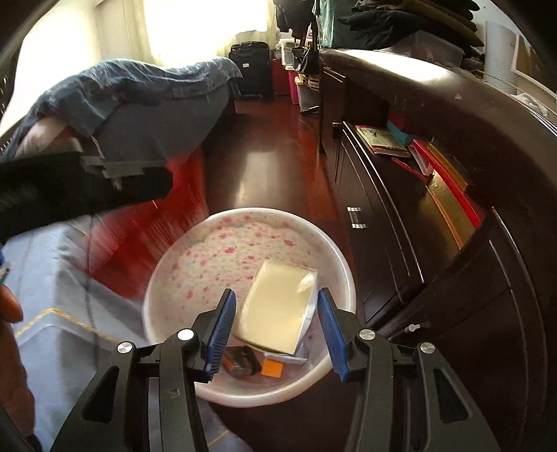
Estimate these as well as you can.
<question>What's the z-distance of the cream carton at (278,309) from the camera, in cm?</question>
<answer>10.8 cm</answer>
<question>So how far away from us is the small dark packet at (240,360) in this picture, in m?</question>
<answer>0.316 m</answer>
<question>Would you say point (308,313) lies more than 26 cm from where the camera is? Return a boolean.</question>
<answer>false</answer>
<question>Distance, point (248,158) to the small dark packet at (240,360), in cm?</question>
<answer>109.9 cm</answer>
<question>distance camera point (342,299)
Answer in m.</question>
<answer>0.188 m</answer>
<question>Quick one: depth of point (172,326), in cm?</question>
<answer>21.0 cm</answer>
